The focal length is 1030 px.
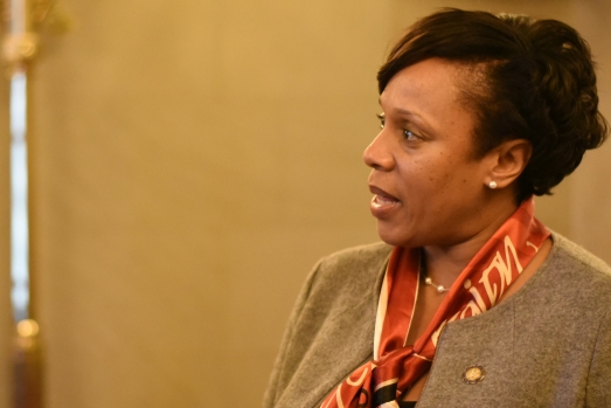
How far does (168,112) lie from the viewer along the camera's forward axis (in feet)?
12.9

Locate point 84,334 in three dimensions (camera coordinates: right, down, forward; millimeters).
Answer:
(-838, 497, 3871)

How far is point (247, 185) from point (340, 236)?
0.43 m

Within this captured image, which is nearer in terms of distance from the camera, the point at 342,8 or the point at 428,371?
the point at 428,371

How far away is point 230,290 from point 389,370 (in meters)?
2.36

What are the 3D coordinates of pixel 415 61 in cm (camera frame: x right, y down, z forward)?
(19, -24, 180)

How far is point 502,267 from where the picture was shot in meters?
1.74

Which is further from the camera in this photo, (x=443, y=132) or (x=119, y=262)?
(x=119, y=262)

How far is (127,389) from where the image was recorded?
3923mm

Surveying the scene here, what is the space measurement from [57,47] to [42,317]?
1013 mm

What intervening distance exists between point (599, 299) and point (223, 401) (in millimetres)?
2592

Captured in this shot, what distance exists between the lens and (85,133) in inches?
152

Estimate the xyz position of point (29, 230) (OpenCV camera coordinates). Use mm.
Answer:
(-966, 94, 3566)

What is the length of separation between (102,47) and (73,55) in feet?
0.37

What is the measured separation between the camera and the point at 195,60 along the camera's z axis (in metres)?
3.97

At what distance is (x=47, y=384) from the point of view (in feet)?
12.6

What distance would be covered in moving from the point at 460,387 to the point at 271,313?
2470 millimetres

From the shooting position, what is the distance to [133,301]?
3919 mm

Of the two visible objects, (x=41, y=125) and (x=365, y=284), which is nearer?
(x=365, y=284)

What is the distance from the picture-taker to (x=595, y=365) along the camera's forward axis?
1592mm

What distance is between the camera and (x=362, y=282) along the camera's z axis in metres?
1.96
